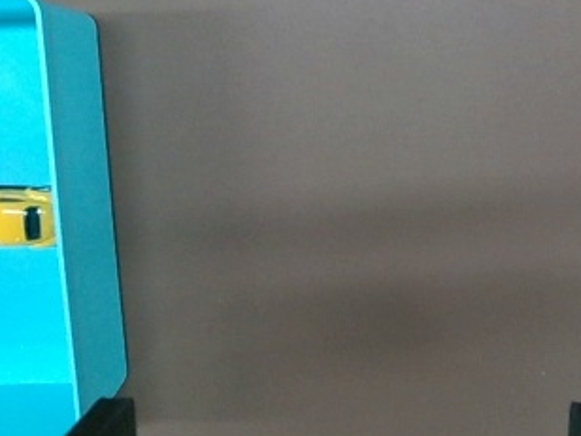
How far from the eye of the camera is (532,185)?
1.797 feet

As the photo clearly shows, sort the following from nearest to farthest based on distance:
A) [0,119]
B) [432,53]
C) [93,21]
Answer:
[432,53], [93,21], [0,119]

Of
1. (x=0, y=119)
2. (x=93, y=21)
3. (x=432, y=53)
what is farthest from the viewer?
(x=0, y=119)

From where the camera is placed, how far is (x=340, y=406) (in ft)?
2.021

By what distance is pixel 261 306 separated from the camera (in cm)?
60.9

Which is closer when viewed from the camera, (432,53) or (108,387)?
(432,53)

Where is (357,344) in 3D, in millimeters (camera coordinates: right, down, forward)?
(56, 101, 601)

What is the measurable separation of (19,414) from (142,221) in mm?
169

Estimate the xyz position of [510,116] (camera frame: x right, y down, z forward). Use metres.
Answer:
(0.168, -0.077, 0.539)

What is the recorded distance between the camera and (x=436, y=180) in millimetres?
560

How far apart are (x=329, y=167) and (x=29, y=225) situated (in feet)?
0.767

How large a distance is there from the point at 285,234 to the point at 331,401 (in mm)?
142

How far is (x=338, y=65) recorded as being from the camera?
555 mm

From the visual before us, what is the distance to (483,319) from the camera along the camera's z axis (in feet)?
1.897

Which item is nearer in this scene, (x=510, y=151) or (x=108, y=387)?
(x=510, y=151)

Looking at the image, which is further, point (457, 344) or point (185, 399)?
point (185, 399)

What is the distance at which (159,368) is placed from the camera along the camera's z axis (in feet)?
2.089

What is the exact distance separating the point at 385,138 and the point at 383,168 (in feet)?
0.078

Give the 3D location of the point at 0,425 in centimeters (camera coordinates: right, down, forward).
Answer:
(-20.9, 15.0, 59.2)

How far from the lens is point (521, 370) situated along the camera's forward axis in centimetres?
58.2

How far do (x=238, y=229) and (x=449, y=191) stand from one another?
17.0 centimetres

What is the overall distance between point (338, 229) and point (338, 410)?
0.496 feet

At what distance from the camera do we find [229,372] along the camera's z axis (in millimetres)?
627
